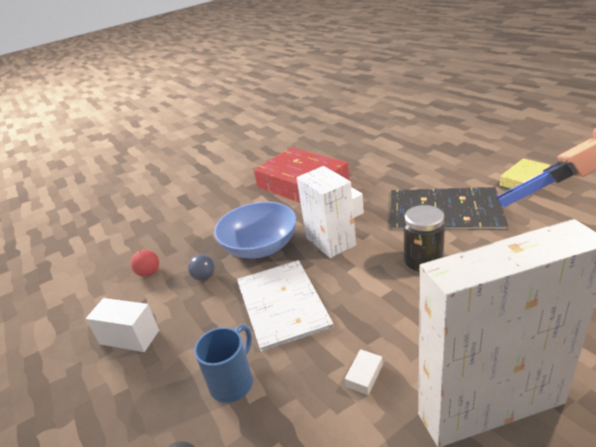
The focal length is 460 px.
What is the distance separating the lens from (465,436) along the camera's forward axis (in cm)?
62.6

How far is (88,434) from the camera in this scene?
2.308 feet

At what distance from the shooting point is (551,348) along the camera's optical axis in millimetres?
573

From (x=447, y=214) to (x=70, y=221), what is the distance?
3.322ft

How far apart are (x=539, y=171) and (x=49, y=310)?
114.4cm

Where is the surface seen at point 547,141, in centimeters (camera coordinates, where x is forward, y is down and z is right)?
(128.4, -22.4, 67.5)

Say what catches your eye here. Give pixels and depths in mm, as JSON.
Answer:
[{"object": "book", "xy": [454, 207], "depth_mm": 1067}, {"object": "ball", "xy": [201, 267], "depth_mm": 945}, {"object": "jar", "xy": [423, 236], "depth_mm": 857}, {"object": "box", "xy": [327, 210], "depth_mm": 923}]

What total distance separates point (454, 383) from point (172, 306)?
1.888 feet

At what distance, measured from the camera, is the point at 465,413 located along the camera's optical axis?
59.7 cm

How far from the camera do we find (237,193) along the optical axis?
1.284m

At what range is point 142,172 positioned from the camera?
4.885 ft

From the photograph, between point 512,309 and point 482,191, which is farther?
point 482,191

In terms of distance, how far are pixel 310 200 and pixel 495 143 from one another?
2.156 ft

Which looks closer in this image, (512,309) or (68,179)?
(512,309)

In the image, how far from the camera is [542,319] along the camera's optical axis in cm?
53.7

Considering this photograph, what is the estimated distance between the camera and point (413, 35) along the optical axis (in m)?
2.423

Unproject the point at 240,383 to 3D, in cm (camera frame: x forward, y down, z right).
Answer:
(70.9, 24.8, -8.9)

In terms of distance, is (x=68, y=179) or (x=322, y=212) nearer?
(x=322, y=212)
